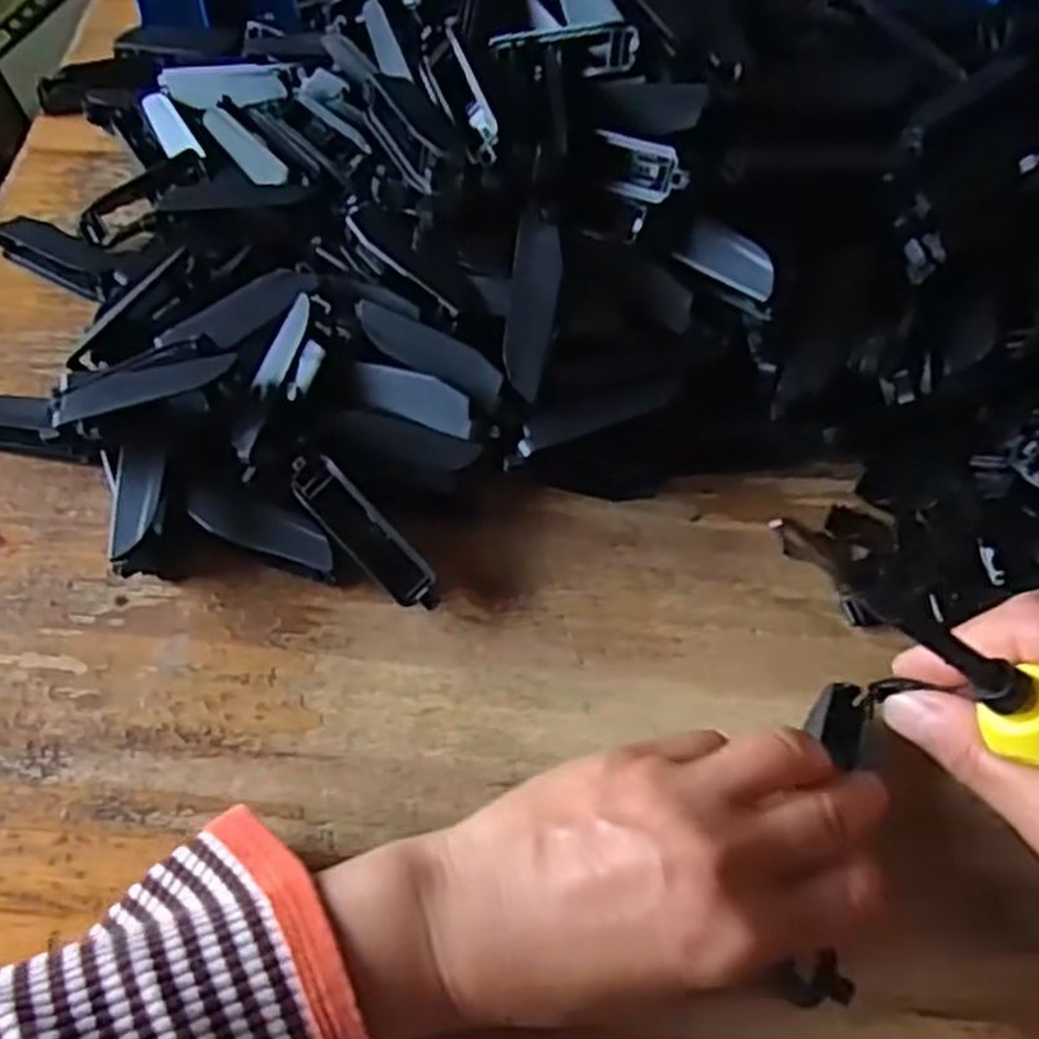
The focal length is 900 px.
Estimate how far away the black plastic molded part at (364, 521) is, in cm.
32.8
